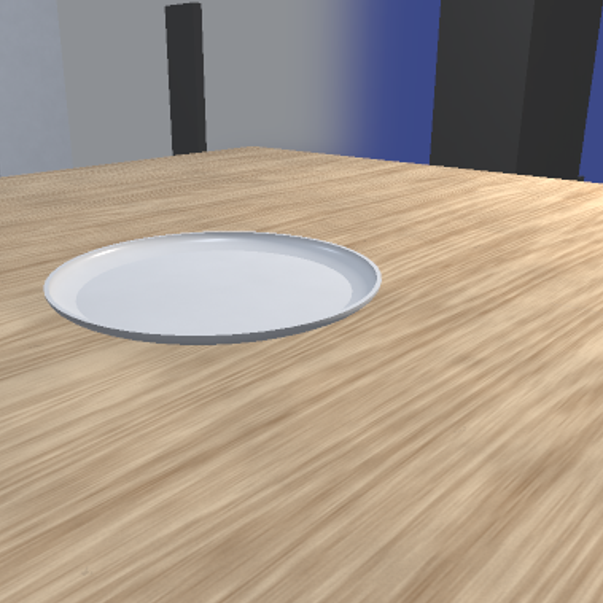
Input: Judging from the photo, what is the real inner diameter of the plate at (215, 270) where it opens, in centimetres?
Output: approx. 17.4 centimetres
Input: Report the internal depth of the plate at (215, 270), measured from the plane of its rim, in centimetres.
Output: approx. 0.9 centimetres
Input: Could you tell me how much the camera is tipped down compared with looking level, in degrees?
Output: approx. 20 deg
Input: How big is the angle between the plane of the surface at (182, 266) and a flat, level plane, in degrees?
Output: approx. 0 deg
